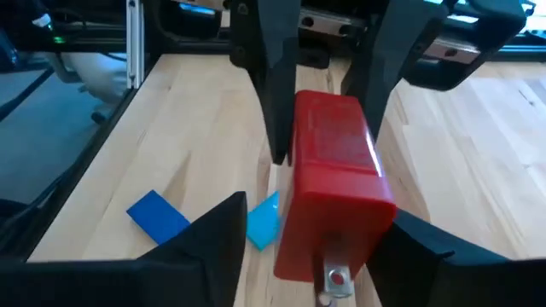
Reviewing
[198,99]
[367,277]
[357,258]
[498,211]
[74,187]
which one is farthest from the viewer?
[198,99]

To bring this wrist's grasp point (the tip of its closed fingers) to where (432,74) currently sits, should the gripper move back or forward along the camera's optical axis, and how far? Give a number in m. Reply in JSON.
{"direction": "forward", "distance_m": 0.059}

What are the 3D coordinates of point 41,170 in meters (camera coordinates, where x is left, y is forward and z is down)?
(1.187, 1.367, 0.086)

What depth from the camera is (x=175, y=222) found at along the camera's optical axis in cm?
27.5

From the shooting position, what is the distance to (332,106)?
3.99 inches

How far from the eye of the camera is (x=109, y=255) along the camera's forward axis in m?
0.268

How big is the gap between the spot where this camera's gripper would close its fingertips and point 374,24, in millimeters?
85

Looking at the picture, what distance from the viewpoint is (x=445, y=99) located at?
418mm

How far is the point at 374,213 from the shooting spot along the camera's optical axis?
2.90 inches

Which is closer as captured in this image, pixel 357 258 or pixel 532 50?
pixel 357 258

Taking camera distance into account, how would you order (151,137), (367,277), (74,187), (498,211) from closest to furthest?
(367,277)
(498,211)
(74,187)
(151,137)

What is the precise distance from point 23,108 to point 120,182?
77.44 inches

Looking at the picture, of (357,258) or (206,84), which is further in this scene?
(206,84)

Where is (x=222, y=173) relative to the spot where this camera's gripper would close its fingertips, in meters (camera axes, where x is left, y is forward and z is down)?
(0.078, 0.223, 0.005)

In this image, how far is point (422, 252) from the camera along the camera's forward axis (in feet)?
0.207

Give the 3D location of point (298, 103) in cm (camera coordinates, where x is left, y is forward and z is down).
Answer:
(-0.7, 10.3, -1.9)

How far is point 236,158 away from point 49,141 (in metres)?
1.664

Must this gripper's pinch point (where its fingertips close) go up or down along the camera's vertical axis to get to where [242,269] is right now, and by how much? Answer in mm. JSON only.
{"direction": "down", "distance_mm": 90}

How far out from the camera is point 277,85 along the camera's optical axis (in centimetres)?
10.4

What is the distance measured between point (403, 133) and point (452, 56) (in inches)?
9.34

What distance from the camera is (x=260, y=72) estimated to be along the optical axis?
4.37 inches

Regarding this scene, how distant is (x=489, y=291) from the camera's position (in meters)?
0.046

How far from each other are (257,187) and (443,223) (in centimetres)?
20.2

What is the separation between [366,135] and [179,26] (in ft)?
0.412

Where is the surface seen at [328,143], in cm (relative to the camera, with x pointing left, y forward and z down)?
(-1.5, 8.6, -0.3)

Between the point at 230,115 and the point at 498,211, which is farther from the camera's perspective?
the point at 230,115

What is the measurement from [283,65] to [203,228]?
0.067 m
